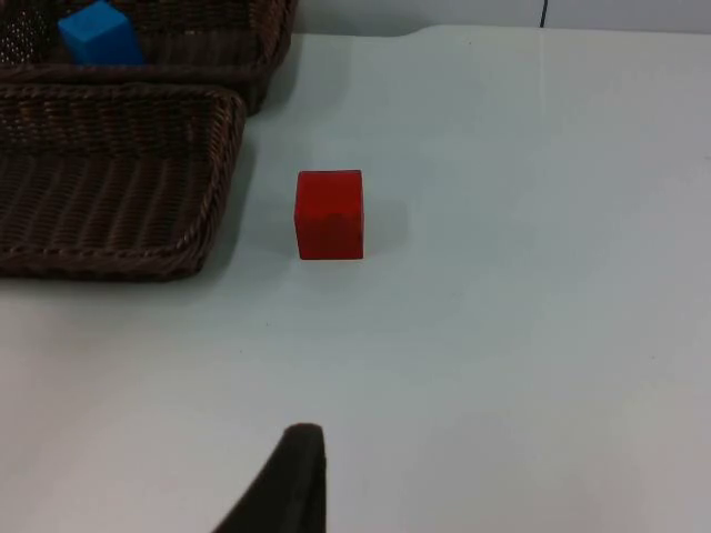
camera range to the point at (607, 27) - 71.1 cm
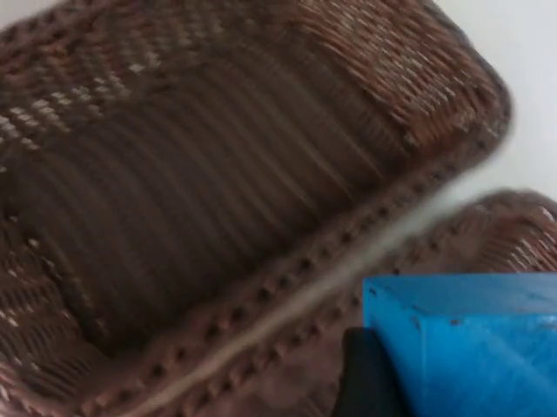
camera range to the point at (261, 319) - 23.7 cm
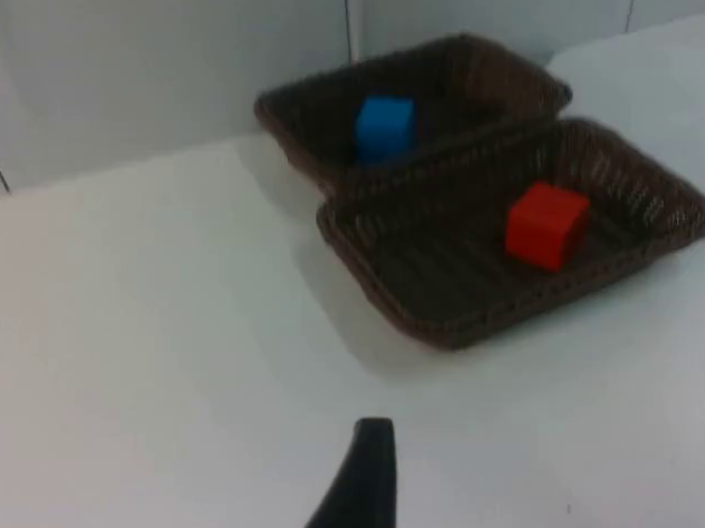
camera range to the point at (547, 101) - 71.2 cm
